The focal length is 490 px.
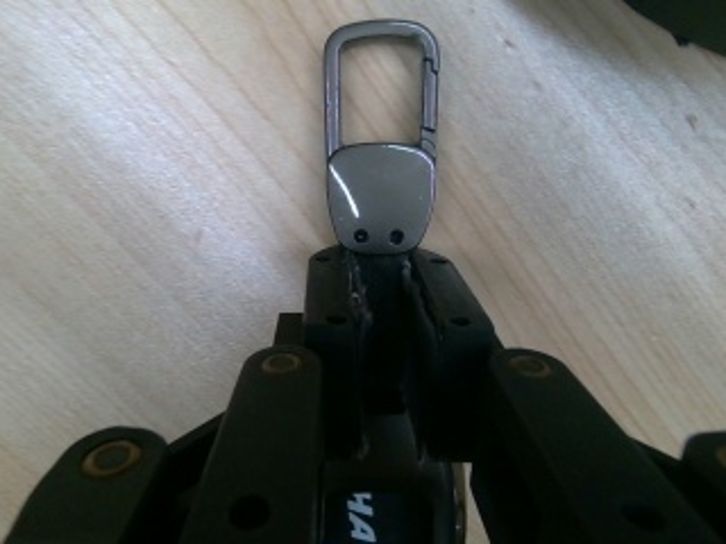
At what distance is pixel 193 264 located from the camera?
10.7 cm

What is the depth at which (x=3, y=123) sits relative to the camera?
0.317 ft

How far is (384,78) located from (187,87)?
0.039 m

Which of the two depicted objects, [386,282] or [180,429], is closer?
[386,282]

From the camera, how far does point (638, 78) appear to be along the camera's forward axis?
3.90 inches

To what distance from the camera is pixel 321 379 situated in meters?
0.069

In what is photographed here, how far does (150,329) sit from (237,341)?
0.020 m

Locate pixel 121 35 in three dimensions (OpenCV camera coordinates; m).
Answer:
(-0.047, -0.046, 0.093)

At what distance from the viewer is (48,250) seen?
10.4 cm

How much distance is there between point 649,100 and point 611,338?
0.052 meters

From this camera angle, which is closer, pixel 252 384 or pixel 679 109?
pixel 252 384

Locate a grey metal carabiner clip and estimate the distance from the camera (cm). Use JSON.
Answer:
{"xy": [382, 146], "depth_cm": 8.1}

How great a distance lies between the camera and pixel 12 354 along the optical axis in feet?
0.363

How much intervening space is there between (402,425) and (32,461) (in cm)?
9.7

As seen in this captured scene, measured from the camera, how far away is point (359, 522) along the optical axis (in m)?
0.082

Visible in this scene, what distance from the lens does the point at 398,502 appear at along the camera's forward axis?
81mm

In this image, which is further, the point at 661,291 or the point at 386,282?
the point at 661,291

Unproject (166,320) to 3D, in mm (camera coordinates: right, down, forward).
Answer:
(-45, 11, 110)
